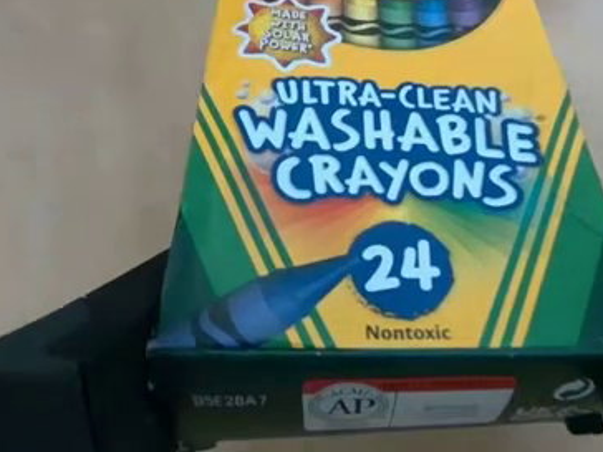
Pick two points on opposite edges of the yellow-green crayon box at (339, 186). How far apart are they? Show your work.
Actual span: about 6.6 cm
Edge pixels: (183, 198), (593, 168)
Span in the image = sqrt((593 - 183)^2 + (198 - 168)^2) = 411 px
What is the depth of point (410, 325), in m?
0.072
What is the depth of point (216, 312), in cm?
7.2
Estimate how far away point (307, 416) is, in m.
0.081
